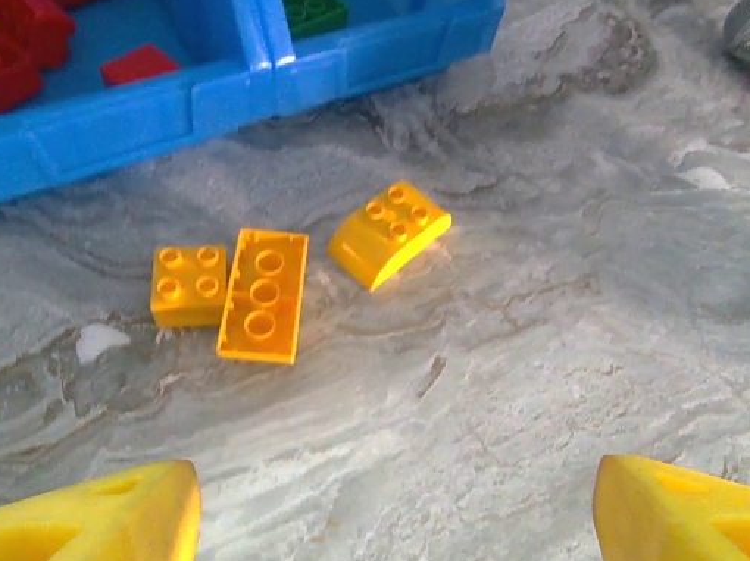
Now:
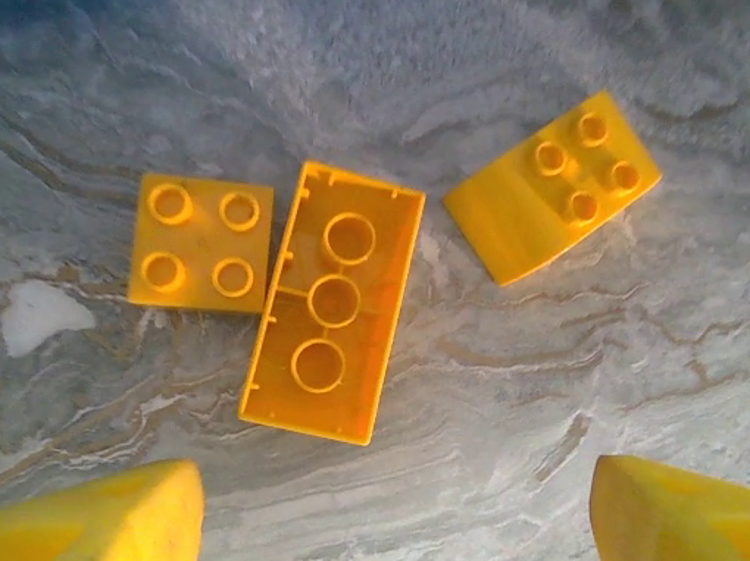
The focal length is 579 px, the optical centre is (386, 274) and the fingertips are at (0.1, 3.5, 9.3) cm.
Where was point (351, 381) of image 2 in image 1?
[279, 329]
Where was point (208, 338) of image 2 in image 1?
[197, 340]
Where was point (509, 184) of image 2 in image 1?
[356, 228]
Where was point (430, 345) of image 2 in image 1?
[333, 328]
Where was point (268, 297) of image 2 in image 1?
[227, 294]
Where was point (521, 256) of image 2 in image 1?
[373, 265]
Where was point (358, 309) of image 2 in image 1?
[278, 294]
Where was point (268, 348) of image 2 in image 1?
[231, 320]
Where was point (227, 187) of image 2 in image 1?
[200, 247]
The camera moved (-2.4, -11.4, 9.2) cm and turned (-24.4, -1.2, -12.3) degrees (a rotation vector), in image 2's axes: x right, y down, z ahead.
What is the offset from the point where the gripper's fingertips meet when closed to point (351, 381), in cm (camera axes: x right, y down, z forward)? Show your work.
Same point in image 1: (279, 329)
Lens distortion: small
Without the rotation = (279, 329) rotated by (24.4, 1.2, 12.3) degrees = (303, 52)
Parallax in y = 52 − 381 = -329 px
Pixels from centre = 52 − 274 = -222 px
Depth = (focal length × move down − pixels from centre × move ahead) ÷ parallax = (579 × (-11.4) − (-222) × 9.2) ÷ (-329) = (-6600.6 − (-2042.4)) ÷ (-329) = -4558.2 ÷ (-329) = 13.9 cm
Right of the camera = (x − centre x) × depth ÷ focal length = (351 − 386) × 13.9 ÷ 579 = -0.8 cm
Down from the camera = (y − centre y) × depth ÷ focal length = (381 − 274) × 13.9 ÷ 579 = 2.6 cm
From the fingertips = (right, down, depth) − fingertips = (-0.8, 2.6, 13.9) − (0.1, 3.5, 9.3) = (-0.9, -0.9, 4.6) cm
Would the fingertips close on that exact spot? no
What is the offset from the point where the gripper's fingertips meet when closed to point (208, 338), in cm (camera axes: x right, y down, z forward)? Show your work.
Same point in image 1: (197, 340)
Lens distortion: small
Without the rotation = (197, 340) rotated by (24.4, 1.2, 12.3) degrees = (217, 45)
Parallax in y = 45 − 338 = -293 px
Pixels from centre = 45 − 274 = -229 px
Depth = (focal length × move down − pixels from centre × move ahead) ÷ parallax = (579 × (-11.4) − (-229) × 9.2) ÷ (-293) = (-6600.6 − (-2106.8)) ÷ (-293) = -4493.8 ÷ (-293) = 15.3 cm
Right of the camera = (x − centre x) × depth ÷ focal length = (208 − 386) × 15.3 ÷ 579 = -4.7 cm
Down from the camera = (y − centre y) × depth ÷ focal length = (338 − 274) × 15.3 ÷ 579 = 1.7 cm
From the fingertips = (right, down, depth) − fingertips = (-4.7, 1.7, 15.3) − (0.1, 3.5, 9.3) = (-4.8, -1.8, 6.0) cm
Would the fingertips close on that exact spot? no
